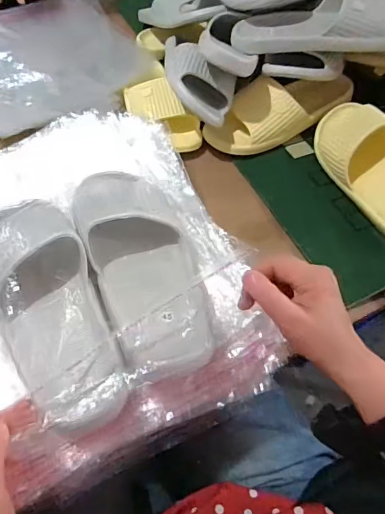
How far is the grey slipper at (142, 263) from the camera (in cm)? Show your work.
Edges: (110, 171), (183, 374)
Actual size across the view ≈ 23.2 cm
Apparent size = √((183 - 110)² + (374 - 171)²) = 216 px
Focal length ≈ 430 px
Distance = focal length · actual size / apparent size = 430 · 23.2 / 216 = 46.2 cm
